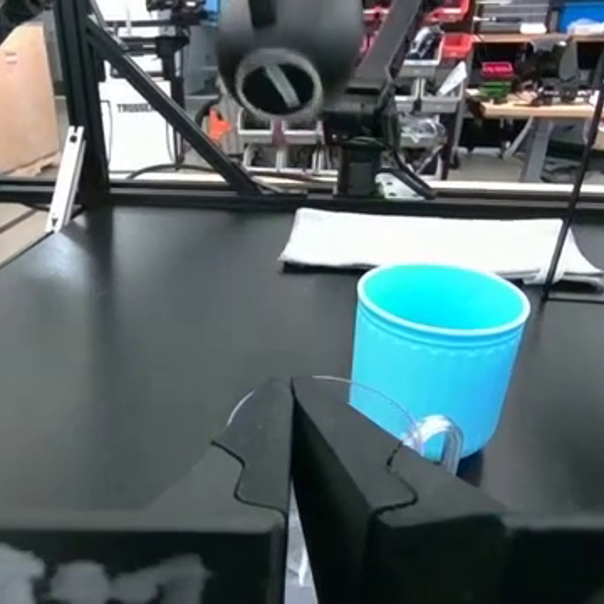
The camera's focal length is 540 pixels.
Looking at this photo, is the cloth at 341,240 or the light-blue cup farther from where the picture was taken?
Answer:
The cloth, by depth.
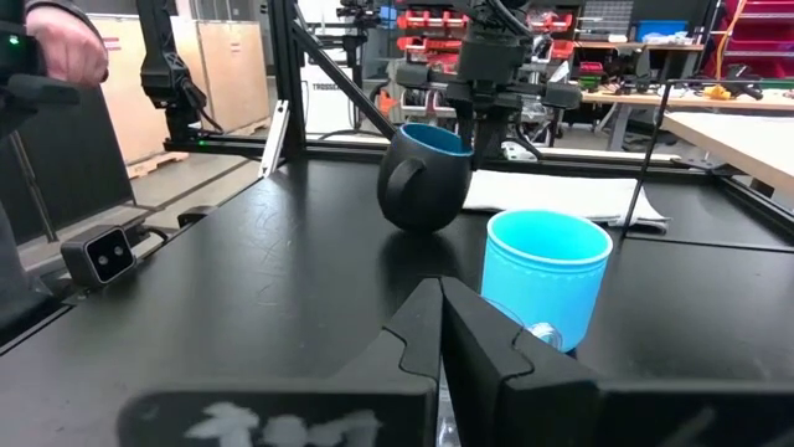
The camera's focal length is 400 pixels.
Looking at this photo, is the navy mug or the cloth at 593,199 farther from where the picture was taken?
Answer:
The cloth, by depth.
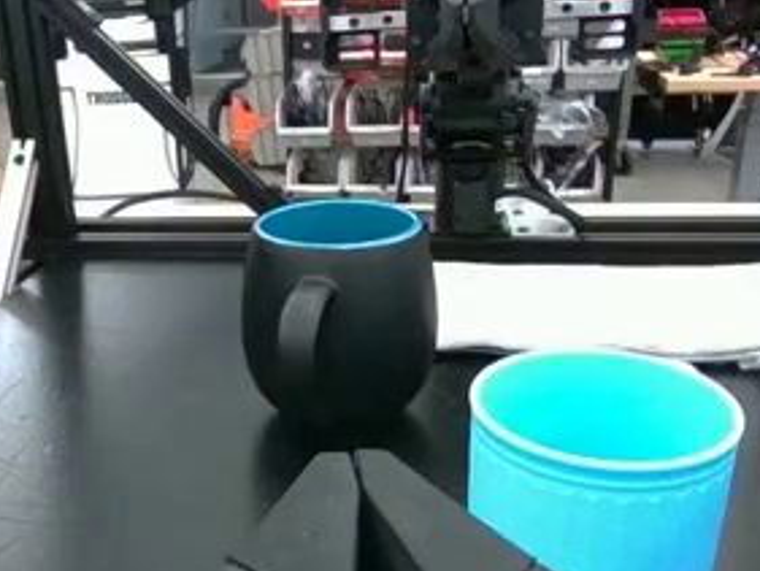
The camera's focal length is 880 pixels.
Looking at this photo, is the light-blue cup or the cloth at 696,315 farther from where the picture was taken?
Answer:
The cloth, by depth.
